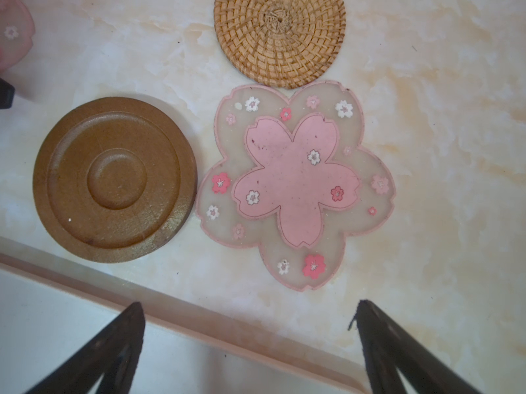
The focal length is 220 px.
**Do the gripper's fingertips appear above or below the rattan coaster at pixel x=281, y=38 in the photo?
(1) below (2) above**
1

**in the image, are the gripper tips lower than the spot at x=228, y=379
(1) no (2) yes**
1

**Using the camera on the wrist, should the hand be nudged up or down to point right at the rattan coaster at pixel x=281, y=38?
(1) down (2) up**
2

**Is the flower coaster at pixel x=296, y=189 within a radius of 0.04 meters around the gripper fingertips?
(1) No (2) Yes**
1

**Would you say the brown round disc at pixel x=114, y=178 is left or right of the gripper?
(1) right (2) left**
2

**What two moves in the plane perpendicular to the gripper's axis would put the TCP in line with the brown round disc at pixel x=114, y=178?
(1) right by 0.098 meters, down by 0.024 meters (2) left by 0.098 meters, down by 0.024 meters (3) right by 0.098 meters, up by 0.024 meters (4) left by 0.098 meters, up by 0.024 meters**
4

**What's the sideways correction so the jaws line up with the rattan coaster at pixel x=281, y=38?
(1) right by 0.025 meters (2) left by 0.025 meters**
1

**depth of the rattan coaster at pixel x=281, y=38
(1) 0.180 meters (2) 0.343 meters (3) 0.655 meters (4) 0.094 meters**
1

